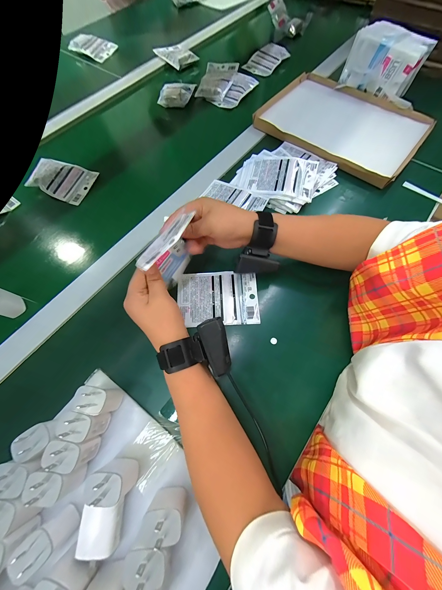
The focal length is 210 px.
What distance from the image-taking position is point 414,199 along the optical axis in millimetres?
434

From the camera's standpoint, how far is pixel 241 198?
1.393 ft

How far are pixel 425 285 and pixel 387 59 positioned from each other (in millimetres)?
599

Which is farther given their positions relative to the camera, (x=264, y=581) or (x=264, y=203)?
(x=264, y=203)

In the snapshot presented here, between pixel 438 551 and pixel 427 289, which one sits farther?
pixel 427 289

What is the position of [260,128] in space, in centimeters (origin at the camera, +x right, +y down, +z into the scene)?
(9.6, -41.0, 51.1)

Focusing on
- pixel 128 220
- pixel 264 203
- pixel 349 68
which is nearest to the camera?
pixel 264 203

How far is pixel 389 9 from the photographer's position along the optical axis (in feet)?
1.860

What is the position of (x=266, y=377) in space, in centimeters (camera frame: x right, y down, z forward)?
(6.8, 12.5, 31.4)

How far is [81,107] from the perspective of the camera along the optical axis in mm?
713

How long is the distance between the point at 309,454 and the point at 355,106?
769mm

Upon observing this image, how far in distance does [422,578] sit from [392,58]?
2.685 ft

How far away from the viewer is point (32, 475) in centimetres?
23.1

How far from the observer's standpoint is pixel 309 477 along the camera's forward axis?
0.222 metres

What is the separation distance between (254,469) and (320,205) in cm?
45.5

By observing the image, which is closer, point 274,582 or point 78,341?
point 274,582

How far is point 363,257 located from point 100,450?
0.459 metres

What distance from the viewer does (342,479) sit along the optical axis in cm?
17.4

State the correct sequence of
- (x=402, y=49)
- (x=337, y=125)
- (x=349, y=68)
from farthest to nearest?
(x=337, y=125), (x=349, y=68), (x=402, y=49)

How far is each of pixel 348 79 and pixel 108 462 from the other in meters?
0.933

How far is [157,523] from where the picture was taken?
0.211 meters

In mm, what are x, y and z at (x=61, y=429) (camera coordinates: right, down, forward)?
(-188, 159, 245)

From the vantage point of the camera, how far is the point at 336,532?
0.532 feet
